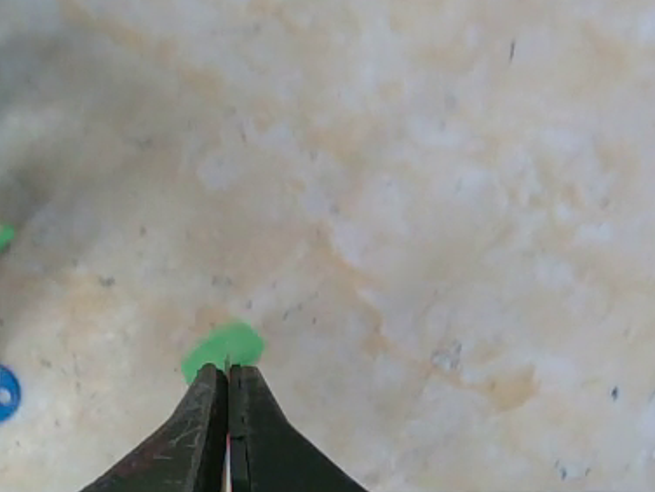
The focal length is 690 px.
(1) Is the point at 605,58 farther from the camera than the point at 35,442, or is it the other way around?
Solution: The point at 605,58.
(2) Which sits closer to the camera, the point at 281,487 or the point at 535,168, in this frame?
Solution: The point at 281,487.
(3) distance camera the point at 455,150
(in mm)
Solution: 264 millimetres.
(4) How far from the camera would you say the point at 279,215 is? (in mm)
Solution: 256 millimetres.
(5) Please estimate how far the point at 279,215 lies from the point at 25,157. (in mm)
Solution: 99 millimetres.
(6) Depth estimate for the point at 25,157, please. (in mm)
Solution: 250 millimetres.
